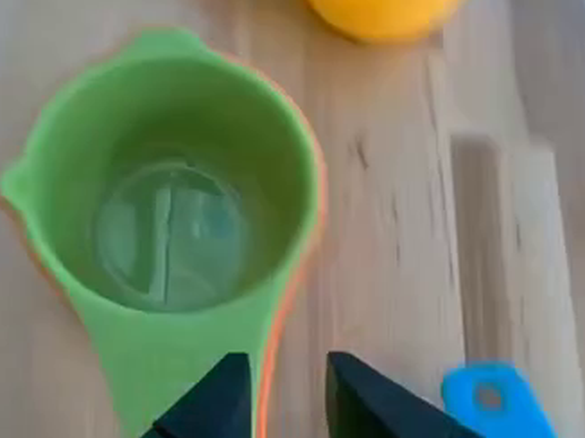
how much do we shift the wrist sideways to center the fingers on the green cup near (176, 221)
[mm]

left 34 millimetres

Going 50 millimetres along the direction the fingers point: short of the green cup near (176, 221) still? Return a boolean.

true

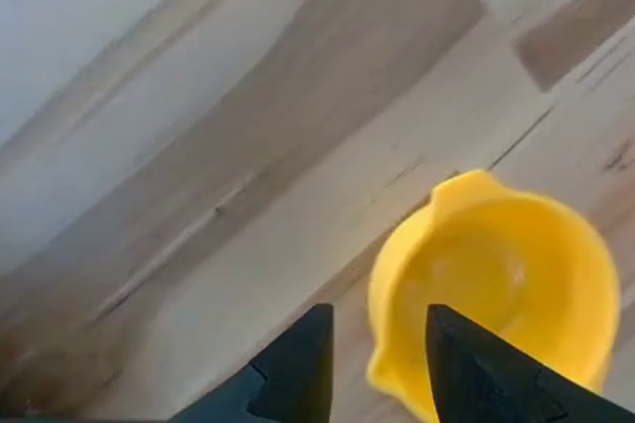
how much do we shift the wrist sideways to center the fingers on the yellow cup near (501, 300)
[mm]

right 47 millimetres

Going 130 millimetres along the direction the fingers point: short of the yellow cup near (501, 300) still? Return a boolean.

false

